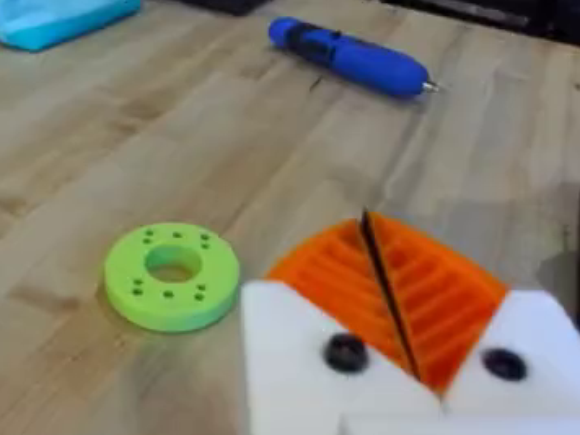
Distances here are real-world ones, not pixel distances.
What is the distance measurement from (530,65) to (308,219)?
475 millimetres

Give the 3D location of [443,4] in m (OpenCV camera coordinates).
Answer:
(0.434, -0.610, 1.759)

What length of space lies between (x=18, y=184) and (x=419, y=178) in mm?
343

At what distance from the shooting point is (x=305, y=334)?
0.118 meters

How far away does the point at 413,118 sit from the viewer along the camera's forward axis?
0.638 m

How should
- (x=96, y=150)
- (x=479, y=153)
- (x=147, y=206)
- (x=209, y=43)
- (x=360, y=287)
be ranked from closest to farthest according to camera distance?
(x=360, y=287) → (x=147, y=206) → (x=96, y=150) → (x=479, y=153) → (x=209, y=43)

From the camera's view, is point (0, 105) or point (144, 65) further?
point (144, 65)

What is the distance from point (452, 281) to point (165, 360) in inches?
9.41

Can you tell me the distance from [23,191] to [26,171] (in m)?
0.027

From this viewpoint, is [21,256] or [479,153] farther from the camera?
[479,153]

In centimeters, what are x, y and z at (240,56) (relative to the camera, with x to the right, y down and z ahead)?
(-6.0, -19.4, 70.8)

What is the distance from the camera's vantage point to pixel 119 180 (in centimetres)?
47.7

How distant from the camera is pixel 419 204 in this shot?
20.21 inches

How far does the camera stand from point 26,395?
310mm

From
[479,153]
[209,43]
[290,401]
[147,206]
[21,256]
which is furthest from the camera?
[209,43]

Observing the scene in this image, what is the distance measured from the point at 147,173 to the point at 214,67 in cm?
23.0

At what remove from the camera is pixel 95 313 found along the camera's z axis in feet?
1.189

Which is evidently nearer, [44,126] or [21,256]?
[21,256]

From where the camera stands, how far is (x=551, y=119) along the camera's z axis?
677 millimetres

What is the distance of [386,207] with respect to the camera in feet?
1.647

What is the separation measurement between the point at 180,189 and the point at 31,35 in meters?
0.311

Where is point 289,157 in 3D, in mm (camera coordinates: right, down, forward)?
(-2, -55, 543)

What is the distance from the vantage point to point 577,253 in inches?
19.37
